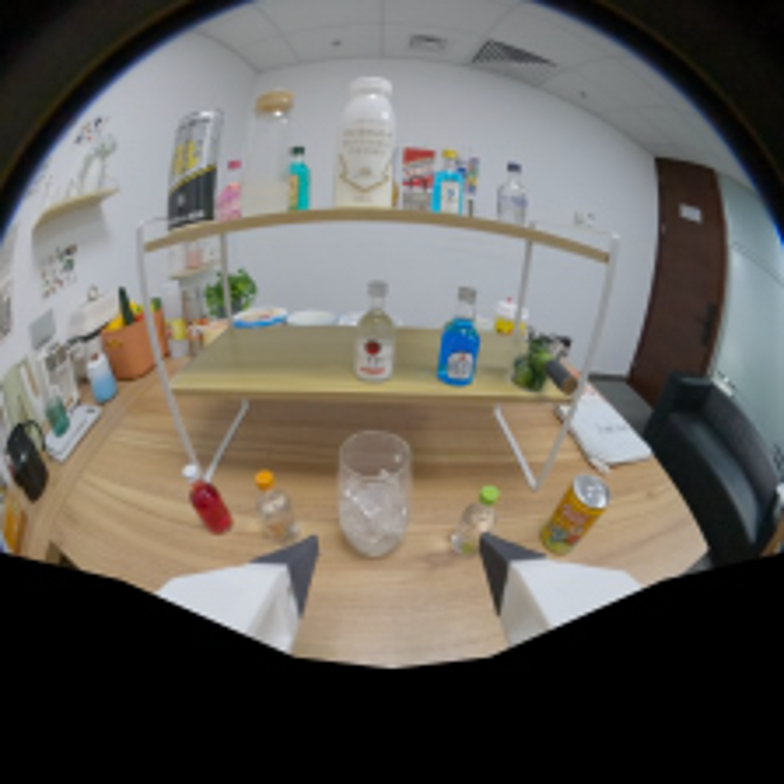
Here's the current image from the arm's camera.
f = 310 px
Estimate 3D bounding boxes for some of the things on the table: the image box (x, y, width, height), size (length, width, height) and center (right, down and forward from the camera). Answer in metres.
- yellow beverage can: [539, 476, 70, 80], [0.051, 0.051, 0.095], [0.208, 0.149, 0.286] m
- red liquid bottle: [182, 466, 49, 66], [0.038, 0.025, 0.098], [-0.206, 0.126, 0.282] m
- green-capped clear bottle: [452, 486, 48, 70], [0.034, 0.021, 0.099], [0.084, 0.140, 0.286] m
- clear glass with ice: [340, 430, 70, 126], [0.068, 0.064, 0.134], [-0.017, 0.112, 0.289] m

